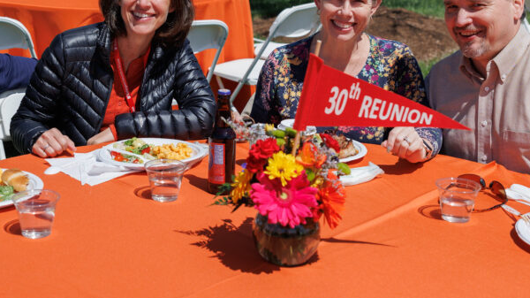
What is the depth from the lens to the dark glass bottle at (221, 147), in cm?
251.0
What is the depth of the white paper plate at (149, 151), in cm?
279.9
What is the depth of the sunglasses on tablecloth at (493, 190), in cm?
249.3
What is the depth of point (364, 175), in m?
2.639
